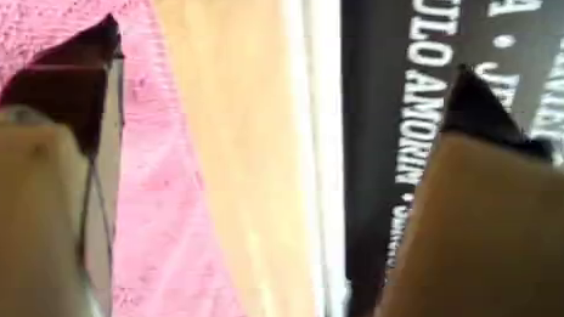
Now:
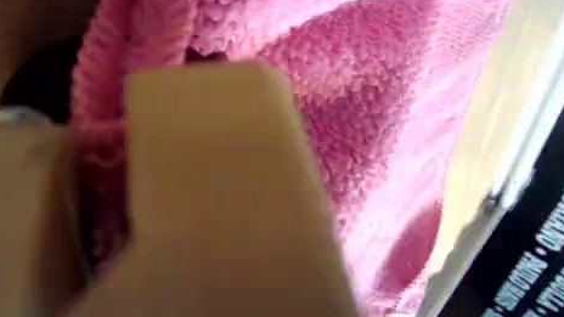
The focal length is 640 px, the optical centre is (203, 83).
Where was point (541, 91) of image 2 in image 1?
[317, 233]
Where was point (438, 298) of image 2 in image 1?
out of view
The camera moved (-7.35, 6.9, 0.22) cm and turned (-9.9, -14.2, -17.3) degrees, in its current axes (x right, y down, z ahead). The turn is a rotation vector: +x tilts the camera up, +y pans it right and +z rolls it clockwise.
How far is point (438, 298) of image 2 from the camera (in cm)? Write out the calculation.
In image 1: out of view, so can't triangulate
Estimated depth ≈ 60.5 cm
